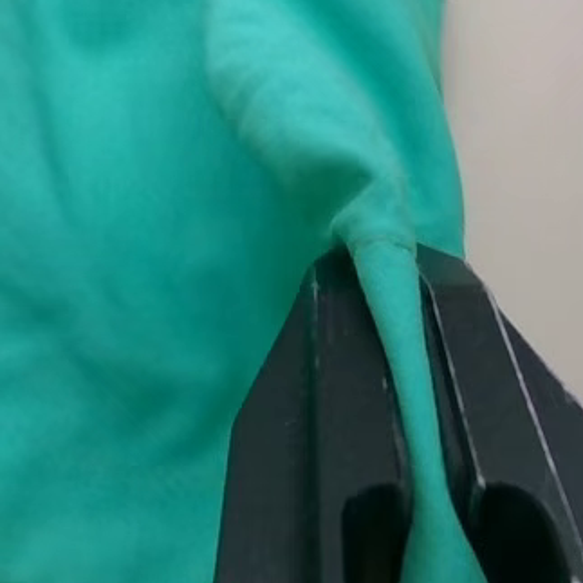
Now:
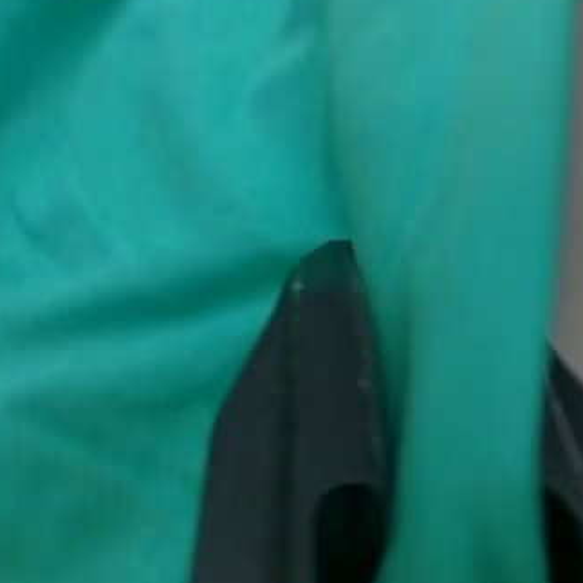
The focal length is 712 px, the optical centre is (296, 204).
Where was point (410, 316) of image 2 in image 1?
moved
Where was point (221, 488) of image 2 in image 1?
on the gripper
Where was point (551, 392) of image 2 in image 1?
on the gripper
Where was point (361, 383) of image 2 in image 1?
on the gripper
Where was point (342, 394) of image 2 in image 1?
on the gripper
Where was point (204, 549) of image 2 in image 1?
on the gripper
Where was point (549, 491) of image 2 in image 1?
on the gripper
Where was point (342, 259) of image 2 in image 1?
on the gripper
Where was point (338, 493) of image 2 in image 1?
on the gripper
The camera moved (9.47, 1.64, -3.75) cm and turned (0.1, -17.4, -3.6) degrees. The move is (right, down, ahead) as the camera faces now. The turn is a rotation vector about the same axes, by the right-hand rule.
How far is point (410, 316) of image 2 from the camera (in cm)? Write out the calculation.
Match in image 1: it moved, so can't triangulate
Estimated depth ~ 7.0 cm
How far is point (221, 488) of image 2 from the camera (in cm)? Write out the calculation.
Match in image 1: it moves with the camera, so can't triangulate
Estimated depth ~ 6.1 cm
